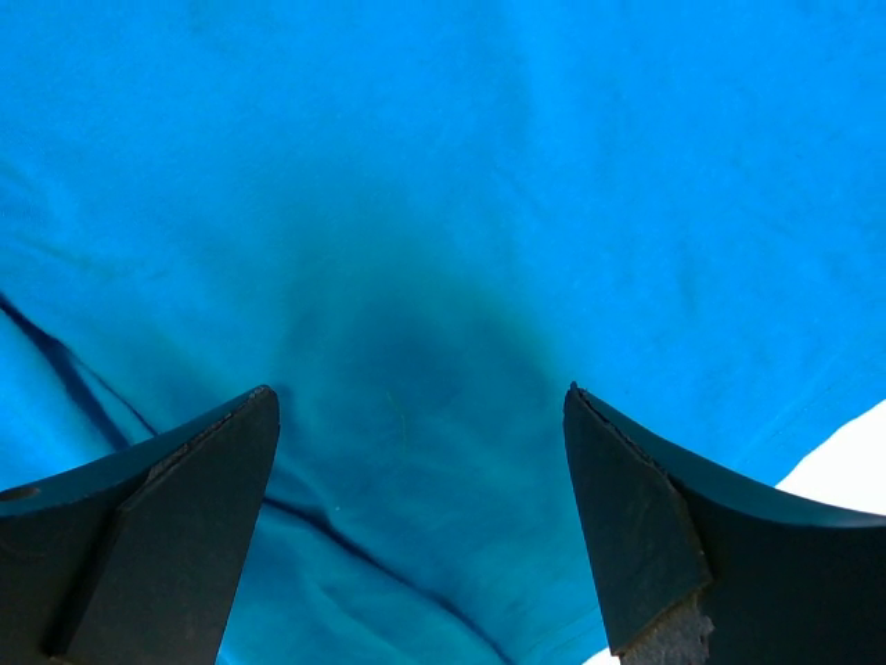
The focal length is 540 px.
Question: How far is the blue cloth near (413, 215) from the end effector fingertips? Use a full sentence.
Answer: The straight-line distance between the gripper tips and the blue cloth is 5.4cm.

